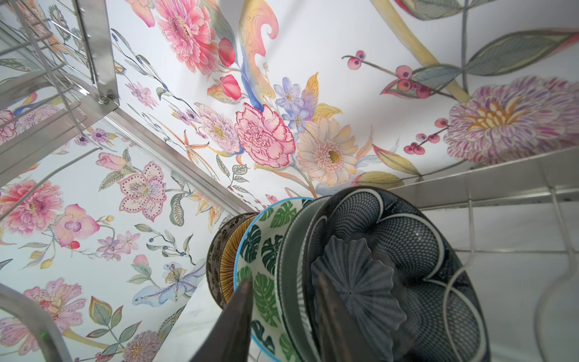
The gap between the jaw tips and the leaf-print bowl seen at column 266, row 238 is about 8 cm.
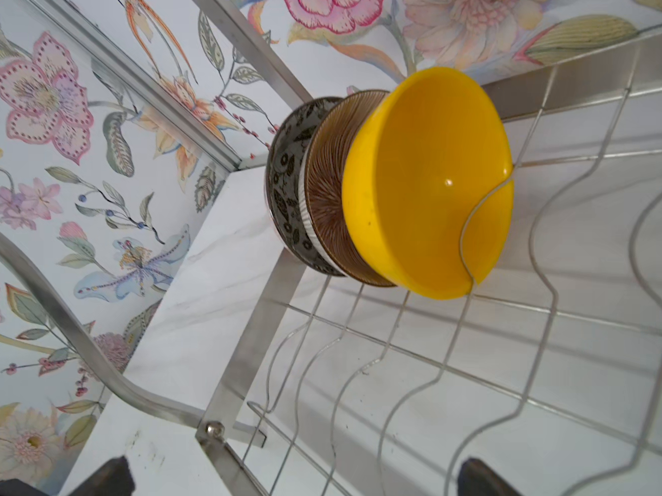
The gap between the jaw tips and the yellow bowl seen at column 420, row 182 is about 17 cm.
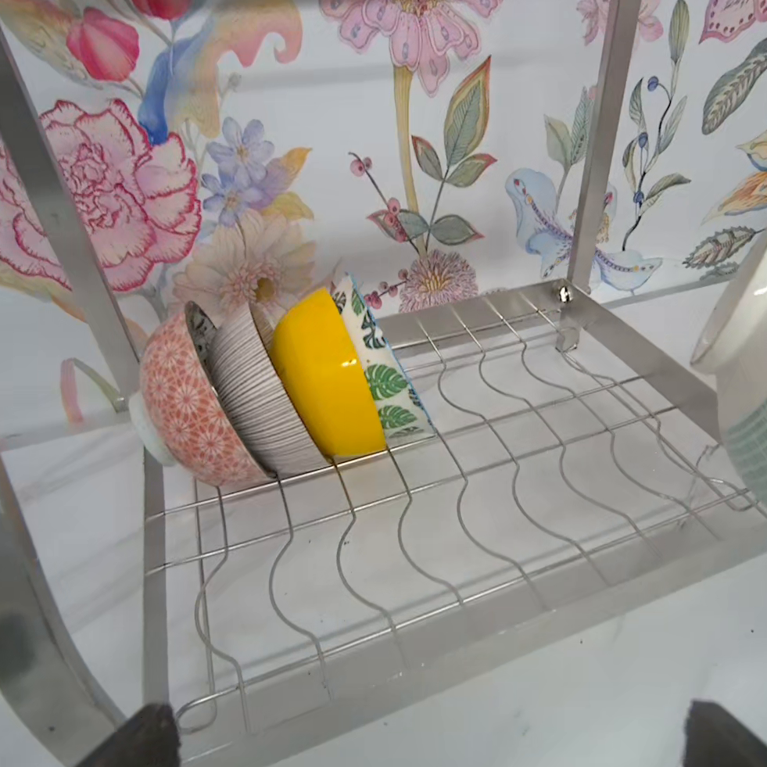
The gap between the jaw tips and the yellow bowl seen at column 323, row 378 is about 24 cm.
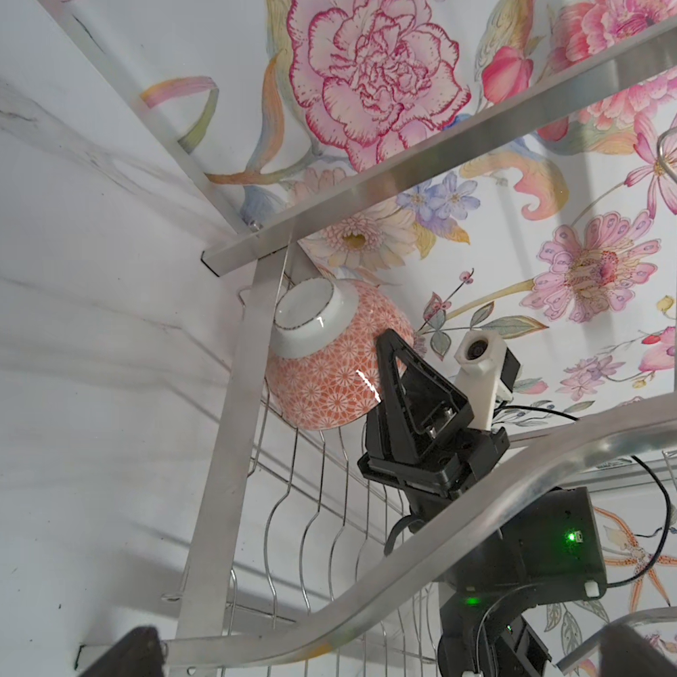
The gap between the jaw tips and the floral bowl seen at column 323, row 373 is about 21 cm.
